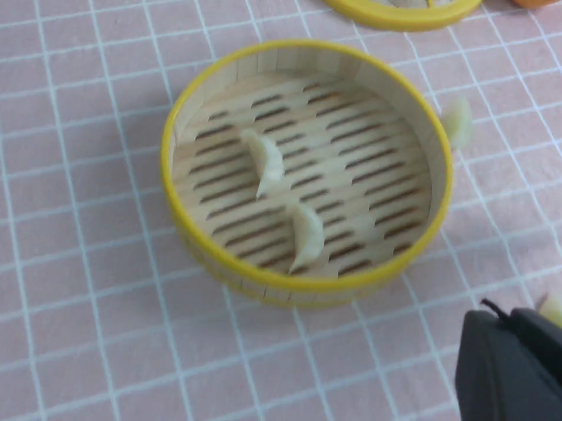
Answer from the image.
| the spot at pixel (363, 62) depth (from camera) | 43.5 cm |
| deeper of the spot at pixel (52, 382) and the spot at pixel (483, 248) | The spot at pixel (483, 248) |
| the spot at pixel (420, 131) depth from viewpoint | 43.0 cm |
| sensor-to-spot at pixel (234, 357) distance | 39.3 cm |
